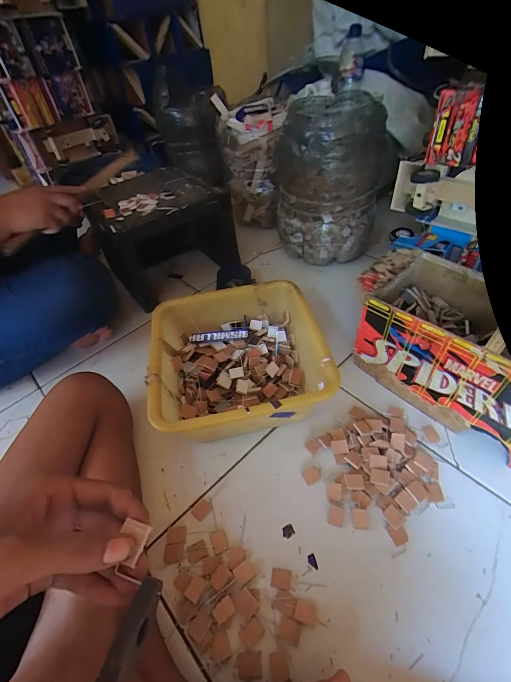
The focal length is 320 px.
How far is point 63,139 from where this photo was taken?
1133 millimetres

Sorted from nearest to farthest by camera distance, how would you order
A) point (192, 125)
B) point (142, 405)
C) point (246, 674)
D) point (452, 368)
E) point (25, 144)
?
point (246, 674) → point (452, 368) → point (142, 405) → point (192, 125) → point (25, 144)

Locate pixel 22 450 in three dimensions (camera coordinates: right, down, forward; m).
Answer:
(-0.310, 0.145, 0.426)

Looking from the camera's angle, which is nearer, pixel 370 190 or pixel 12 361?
pixel 12 361

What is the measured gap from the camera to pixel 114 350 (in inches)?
26.65

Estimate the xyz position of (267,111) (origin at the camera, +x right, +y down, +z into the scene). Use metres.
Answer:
(0.030, -0.569, 0.791)

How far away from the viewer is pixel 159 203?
0.69 meters

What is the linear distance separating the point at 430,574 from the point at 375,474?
0.12m

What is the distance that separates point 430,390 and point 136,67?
1.57 metres

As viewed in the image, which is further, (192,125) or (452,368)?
(192,125)

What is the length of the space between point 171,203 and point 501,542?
793 mm

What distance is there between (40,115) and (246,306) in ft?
3.59

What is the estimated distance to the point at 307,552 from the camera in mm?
411

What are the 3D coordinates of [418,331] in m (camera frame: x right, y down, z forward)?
(0.229, -0.013, 0.447)

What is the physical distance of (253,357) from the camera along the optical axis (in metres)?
0.56

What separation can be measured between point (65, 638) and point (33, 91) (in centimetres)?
142.6

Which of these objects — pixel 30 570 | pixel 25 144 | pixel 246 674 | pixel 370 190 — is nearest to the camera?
pixel 30 570

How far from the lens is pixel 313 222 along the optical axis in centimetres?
70.6

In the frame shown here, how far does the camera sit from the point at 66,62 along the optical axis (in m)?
1.11

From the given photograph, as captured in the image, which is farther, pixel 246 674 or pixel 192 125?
pixel 192 125

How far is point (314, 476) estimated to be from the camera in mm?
469

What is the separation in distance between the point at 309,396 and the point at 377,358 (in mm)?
172

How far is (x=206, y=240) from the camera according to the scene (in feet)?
2.60
